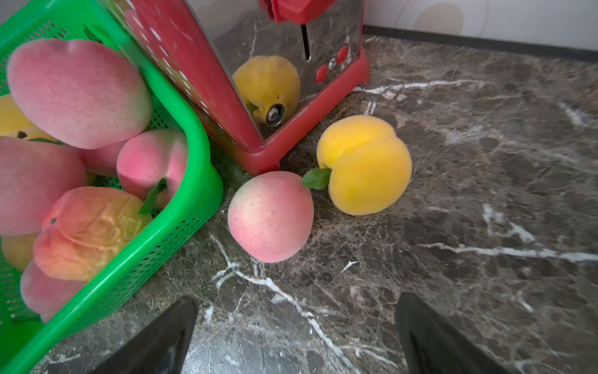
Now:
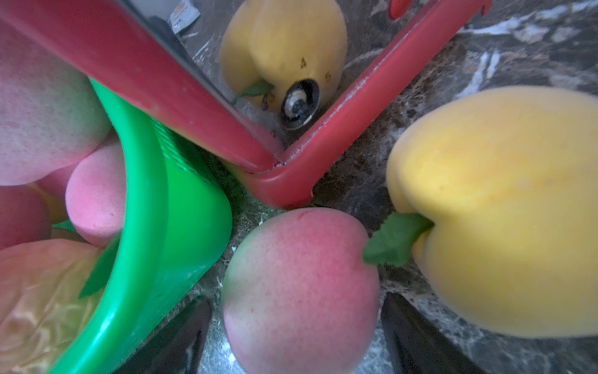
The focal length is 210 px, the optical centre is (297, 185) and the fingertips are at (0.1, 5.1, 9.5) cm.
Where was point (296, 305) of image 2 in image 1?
[273, 199]
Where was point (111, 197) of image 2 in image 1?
[155, 159]
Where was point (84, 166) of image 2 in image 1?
[136, 140]
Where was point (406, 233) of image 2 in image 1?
[321, 174]
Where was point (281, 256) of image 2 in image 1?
[264, 183]
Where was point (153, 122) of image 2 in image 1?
[200, 113]
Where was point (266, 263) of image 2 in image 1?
[257, 186]
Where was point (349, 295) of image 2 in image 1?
[297, 199]
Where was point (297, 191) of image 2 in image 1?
[271, 161]
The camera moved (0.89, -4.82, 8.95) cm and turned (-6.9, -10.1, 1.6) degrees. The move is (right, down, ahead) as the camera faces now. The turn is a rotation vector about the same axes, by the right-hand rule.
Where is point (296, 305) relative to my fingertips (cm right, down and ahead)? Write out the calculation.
Match in image 1: (273, 199)
Lens distortion: small
With the camera's turn undone = (273, 199) rotated by (6.9, 10.1, -1.6) degrees = (310, 174)
Parallax in y = 174 - 305 = -131 px
Pixels from centre = 174 - 185 = -11 px
Depth = (focal length * move down - pixels from centre * move ahead) / parallax = (210 * (-4.82) - (-11) * 8.95) / (-131) = (-1012.2 - (-98.45)) / (-131) = -913.75 / (-131) = 7.0 cm
Right of the camera: about 0.0 cm
Down from the camera: about 3.7 cm
From the fingertips = (right, down, depth) - fingertips = (0.0, 3.7, 7.0) - (0.1, 5.1, 9.5) = (-0.1, -1.4, -2.5) cm
Would closing now pinch that exact spot? no
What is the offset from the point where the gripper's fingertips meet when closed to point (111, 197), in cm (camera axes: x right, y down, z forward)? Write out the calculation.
Match in image 1: (155, 159)
Lens distortion: small
With the camera's turn undone = (155, 159) rotated by (6.9, 10.1, -1.6) degrees = (201, 140)
Parallax in x = 201 - 111 = 90 px
Pixels from centre = 201 - 297 = -96 px
Depth = (focal length * move right - pixels from centre * move ahead) / parallax = (210 * 0.89 - (-96) * 8.95) / 90 = (186.9 - (-859.2)) / 90 = 1046.1 / 90 = 11.6 cm
Right of the camera: about -10.4 cm
Down from the camera: about 0.6 cm
From the fingertips = (right, down, depth) - fingertips = (-10.4, 0.6, 11.6) - (0.1, 5.1, 9.5) = (-10.5, -4.5, 2.1) cm
Would closing now pinch that exact spot? no
